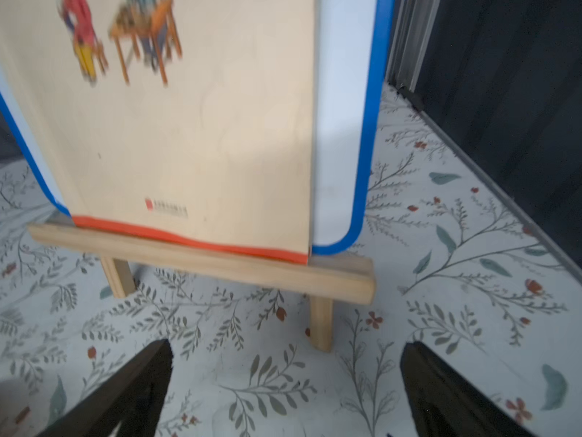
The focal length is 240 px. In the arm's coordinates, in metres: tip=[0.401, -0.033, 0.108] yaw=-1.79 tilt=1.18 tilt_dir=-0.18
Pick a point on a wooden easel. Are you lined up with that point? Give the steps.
Wooden easel: pixel (214, 263)
Where the gripper would land if lowered vertically: (302, 393)
Gap right in the image ≈ -0.045 m
Gap up in the image ≈ 0.047 m
Image right, in the arm's axes = (cos(yaw), sin(yaw)) = (cos(-1.79), sin(-1.79)) = (-0.217, -0.976)
Image up, in the arm's axes = (-sin(yaw), cos(yaw)) = (0.976, -0.217)
Move = gap right * image right + gap up * image up = -0.045 * (-0.217, -0.976) + 0.047 * (0.976, -0.217) = (0.056, 0.034) m
Target = tip + move = (0.401, -0.033) + (0.056, 0.034) = (0.457, 0.001) m
Distance to move = sqrt(0.056^2 + 0.034^2) = 0.066 m
Lined up (within 0.02 m)? 0.066 >= 0.02, so no
